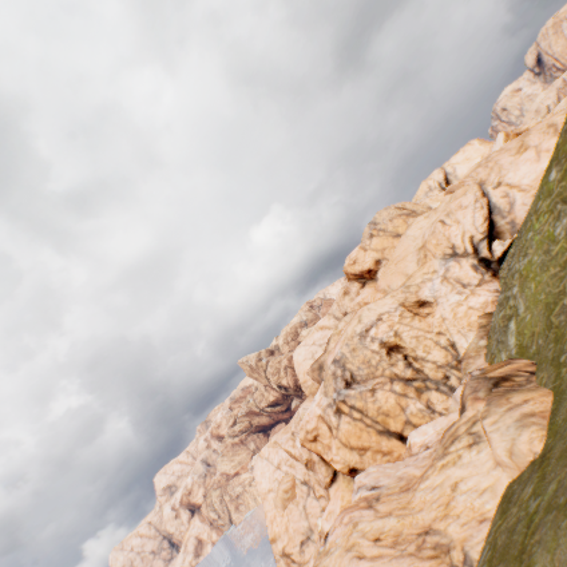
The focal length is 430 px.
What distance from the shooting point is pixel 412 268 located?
182 feet

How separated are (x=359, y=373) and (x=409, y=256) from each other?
17534 mm

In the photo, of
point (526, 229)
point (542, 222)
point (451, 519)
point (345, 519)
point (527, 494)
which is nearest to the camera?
point (527, 494)

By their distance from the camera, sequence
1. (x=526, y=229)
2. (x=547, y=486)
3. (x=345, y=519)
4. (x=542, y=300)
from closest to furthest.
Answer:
(x=547, y=486), (x=345, y=519), (x=542, y=300), (x=526, y=229)

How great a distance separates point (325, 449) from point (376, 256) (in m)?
31.5

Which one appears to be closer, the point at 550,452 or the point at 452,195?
the point at 550,452

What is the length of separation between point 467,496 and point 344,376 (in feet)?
86.0

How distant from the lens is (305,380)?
72.7m

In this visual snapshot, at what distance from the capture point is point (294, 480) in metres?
68.2

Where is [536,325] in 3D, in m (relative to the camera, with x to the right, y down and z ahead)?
(17.12, 3.00, 30.30)

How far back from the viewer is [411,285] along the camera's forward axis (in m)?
50.9

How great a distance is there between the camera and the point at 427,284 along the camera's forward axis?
50038 mm

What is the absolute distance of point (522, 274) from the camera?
34445 mm

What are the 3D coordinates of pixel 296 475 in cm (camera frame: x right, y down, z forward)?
(204, 3133, 6786)

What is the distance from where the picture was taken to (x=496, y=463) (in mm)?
23449

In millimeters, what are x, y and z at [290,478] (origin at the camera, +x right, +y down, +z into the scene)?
(1185, 32050, 68374)

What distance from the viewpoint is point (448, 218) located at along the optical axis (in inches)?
1967

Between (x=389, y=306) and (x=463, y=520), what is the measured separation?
29.0 metres

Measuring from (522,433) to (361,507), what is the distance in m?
11.4

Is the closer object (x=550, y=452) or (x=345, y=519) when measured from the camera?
(x=550, y=452)

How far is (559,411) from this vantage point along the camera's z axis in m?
20.9

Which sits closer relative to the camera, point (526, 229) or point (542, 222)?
point (542, 222)

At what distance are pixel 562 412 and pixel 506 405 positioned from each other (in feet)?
12.1
